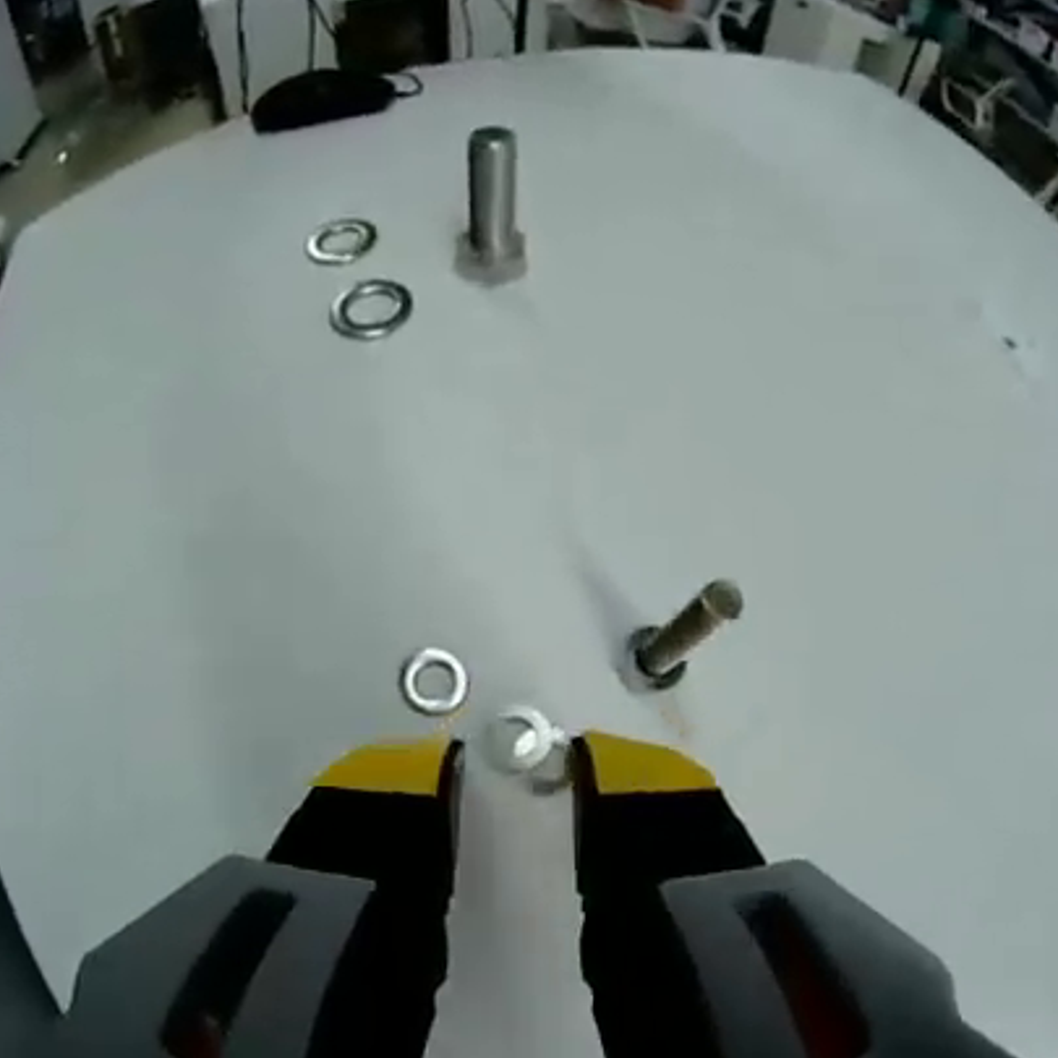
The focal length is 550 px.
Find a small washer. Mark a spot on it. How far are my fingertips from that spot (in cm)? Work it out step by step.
Where the fingertips would meet: pixel (544, 715), depth ≈ 12.8 cm
Small washer: pixel (434, 704), depth ≈ 14.5 cm
Forward = object depth - fingertip depth = 14.5 - 12.8 = 1.7 cm
Right of the fingertips ≈ -2.9 cm
Down from the fingertips ≈ 0.4 cm
Distance = √(forward² + right² + down²) = √(1.7² + (-2.9)² + 0.4²) = 3.4 cm
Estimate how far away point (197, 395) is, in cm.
20.0
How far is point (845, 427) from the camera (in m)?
0.197
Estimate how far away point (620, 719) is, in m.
0.144
